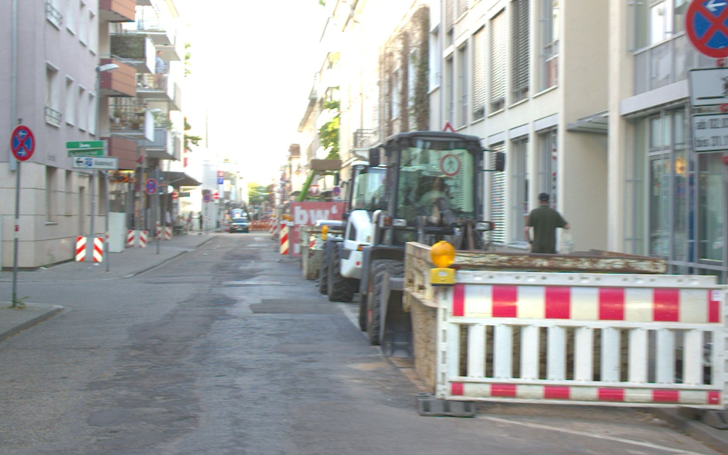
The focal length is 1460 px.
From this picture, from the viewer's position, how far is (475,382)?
11010mm

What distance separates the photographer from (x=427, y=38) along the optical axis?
2014 inches

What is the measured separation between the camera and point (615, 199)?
27.7 metres

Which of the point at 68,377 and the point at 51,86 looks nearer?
the point at 68,377

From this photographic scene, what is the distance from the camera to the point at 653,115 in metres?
23.3

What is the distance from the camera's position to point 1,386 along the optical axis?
12.8 meters

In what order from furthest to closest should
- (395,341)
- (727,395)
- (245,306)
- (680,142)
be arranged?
(245,306), (680,142), (395,341), (727,395)

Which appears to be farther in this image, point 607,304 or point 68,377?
point 68,377

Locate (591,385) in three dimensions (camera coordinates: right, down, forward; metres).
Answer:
(1.70, 1.18, 10.92)

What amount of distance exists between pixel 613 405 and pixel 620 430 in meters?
1.29

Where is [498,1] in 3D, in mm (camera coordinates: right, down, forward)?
(3473, -5800, 37737)

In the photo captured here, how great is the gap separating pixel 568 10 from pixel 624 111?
5.85 m

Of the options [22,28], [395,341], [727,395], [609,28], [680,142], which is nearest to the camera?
[727,395]

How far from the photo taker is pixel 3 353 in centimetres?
1615

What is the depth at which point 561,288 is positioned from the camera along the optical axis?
1096cm

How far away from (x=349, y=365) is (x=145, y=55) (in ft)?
142

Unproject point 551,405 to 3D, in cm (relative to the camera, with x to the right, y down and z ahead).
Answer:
(148, 139, 1147)

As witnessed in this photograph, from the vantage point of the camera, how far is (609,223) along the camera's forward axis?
27744 millimetres

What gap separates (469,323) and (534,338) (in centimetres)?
55

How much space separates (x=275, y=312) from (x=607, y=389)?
1153 centimetres

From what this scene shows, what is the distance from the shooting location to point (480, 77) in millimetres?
41583

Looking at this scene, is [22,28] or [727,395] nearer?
[727,395]

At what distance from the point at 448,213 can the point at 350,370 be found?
4687mm
